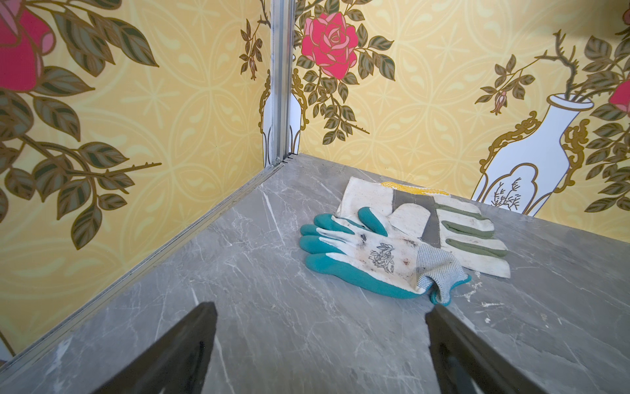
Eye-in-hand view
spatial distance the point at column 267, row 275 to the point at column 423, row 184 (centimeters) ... 41.7
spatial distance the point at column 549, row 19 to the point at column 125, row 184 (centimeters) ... 65.5
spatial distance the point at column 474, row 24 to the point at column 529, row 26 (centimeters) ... 8.1
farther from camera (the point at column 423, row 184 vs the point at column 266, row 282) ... point at column 423, row 184
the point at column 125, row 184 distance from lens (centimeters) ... 26.2
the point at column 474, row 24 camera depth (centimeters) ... 38.0
